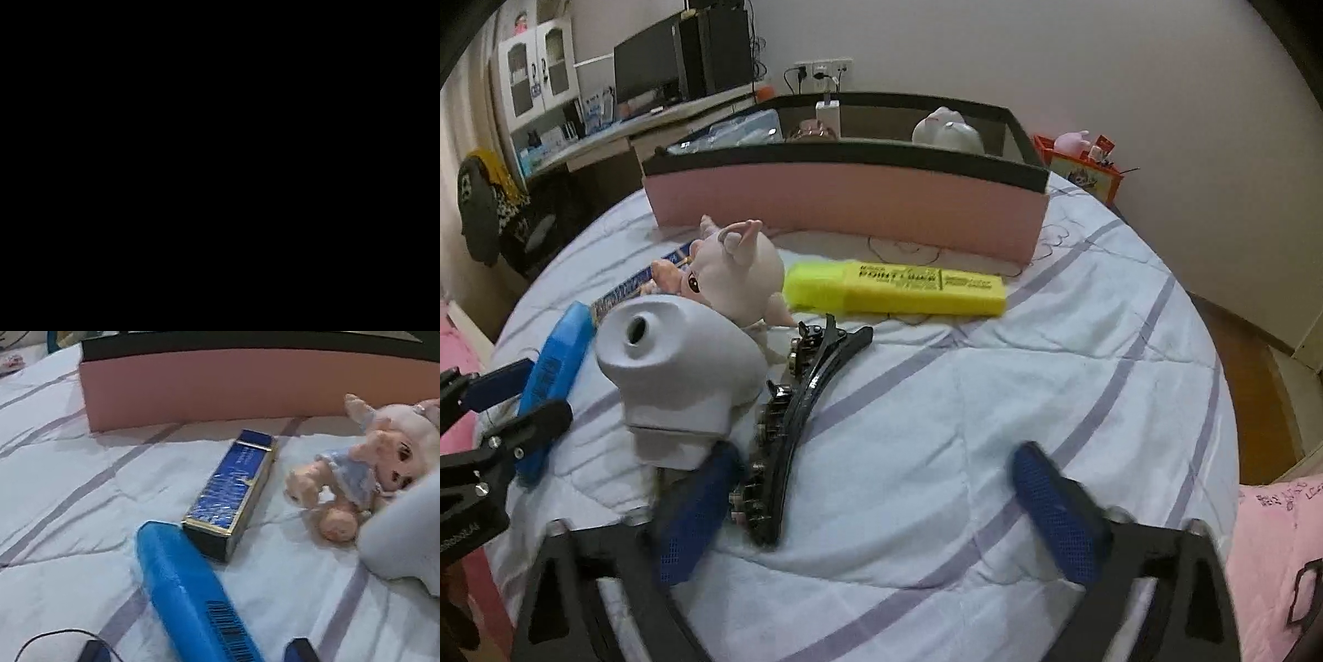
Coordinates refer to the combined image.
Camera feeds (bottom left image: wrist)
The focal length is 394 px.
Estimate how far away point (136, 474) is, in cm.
18.6
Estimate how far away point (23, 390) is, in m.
0.269
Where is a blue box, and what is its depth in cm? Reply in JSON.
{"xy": [230, 493], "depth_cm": 15.8}
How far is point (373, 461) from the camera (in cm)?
14.2
